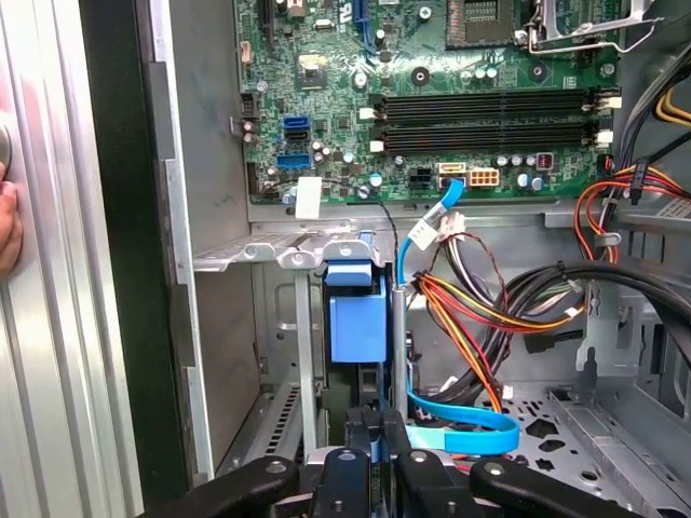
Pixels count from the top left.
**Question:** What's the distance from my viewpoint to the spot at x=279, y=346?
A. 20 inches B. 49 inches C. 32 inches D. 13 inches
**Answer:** D

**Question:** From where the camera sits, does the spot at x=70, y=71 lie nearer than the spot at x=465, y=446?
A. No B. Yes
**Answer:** A

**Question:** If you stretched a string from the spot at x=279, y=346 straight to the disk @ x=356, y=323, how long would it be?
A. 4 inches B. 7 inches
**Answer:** B

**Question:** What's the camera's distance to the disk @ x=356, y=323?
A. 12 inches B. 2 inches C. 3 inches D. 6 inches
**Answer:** D

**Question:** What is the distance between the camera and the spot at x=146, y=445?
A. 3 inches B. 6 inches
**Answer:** B

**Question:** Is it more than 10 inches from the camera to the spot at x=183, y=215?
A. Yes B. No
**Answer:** B

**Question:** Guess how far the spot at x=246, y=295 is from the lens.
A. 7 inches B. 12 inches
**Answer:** B

